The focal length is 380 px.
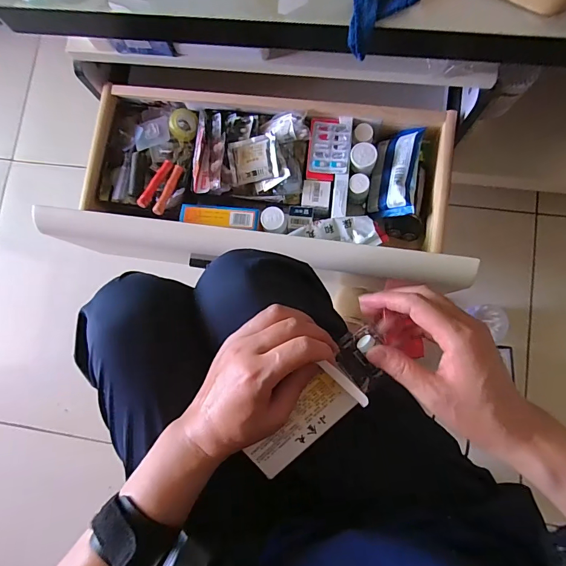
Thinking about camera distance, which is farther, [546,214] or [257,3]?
[546,214]

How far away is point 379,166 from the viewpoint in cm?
59.2

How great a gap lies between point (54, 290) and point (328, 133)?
2.808 ft

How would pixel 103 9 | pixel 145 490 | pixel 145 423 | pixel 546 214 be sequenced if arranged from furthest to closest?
1. pixel 546 214
2. pixel 103 9
3. pixel 145 423
4. pixel 145 490

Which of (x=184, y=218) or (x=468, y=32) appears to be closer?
(x=468, y=32)

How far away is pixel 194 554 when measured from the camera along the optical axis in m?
0.261

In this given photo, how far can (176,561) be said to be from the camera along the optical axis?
26.6cm

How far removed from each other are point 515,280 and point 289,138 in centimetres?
56.7

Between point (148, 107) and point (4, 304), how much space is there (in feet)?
2.160

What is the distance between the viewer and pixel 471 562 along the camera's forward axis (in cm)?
24.9

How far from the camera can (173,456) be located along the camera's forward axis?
0.962 ft

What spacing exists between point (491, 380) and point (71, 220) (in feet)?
1.858

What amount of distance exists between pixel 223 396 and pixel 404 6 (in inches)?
15.71

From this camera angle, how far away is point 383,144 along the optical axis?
0.604m

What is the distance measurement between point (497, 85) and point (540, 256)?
0.664 meters

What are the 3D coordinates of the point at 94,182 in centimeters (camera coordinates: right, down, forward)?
(-29.5, -15.7, 59.5)

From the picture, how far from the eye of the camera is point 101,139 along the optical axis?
59.9 centimetres

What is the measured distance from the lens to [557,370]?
1059mm

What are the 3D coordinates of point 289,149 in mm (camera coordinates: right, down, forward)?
(10, -211, 603)

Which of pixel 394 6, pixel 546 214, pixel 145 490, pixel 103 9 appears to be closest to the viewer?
pixel 145 490

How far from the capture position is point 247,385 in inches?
10.83

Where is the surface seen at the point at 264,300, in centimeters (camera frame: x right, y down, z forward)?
(-1.7, 1.7, 35.5)
